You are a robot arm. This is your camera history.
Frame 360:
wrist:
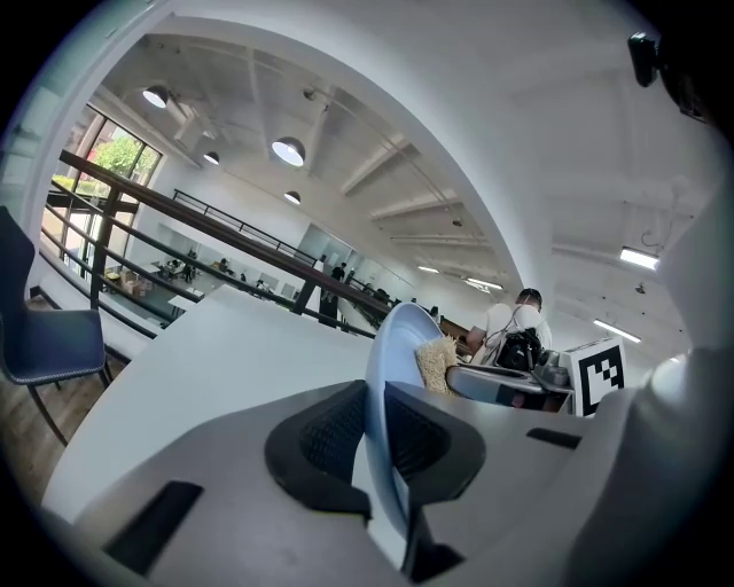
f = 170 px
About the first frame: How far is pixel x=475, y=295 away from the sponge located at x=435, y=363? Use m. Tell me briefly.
They're about 6.52 m apart.
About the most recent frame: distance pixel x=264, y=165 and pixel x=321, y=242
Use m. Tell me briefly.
The distance is about 3.58 m.
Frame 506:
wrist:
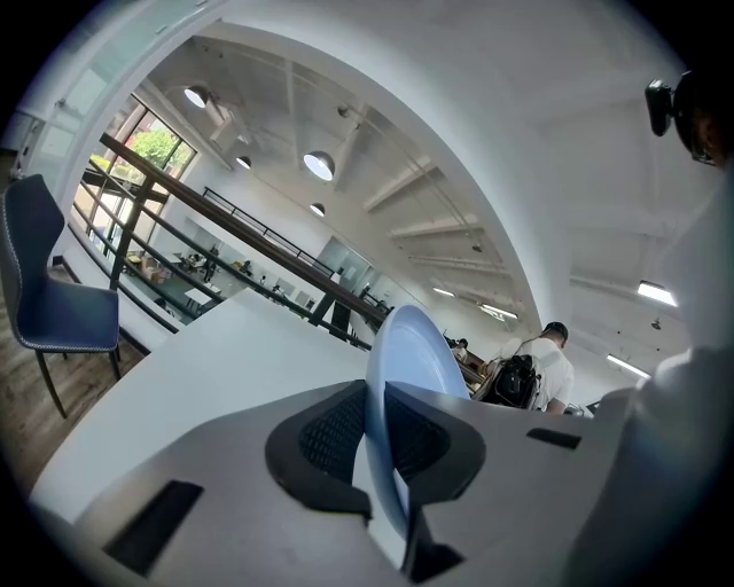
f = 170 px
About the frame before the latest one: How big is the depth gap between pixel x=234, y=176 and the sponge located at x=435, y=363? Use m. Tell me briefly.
My estimate is 4.35 m.
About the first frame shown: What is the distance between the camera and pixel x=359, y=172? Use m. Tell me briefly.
Its depth is about 4.27 m.
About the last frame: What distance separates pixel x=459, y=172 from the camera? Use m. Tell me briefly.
1.07 m from the camera.
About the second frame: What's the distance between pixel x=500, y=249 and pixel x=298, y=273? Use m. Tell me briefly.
Approximately 1.91 m.
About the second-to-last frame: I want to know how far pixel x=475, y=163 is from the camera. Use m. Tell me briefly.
It's 1.15 m away.
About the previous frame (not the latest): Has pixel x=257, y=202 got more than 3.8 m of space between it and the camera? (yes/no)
Yes.
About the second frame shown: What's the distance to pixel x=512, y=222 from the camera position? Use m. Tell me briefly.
Somewhere near 1.30 m.
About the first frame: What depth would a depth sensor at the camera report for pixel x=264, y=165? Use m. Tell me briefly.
It's about 4.68 m away.
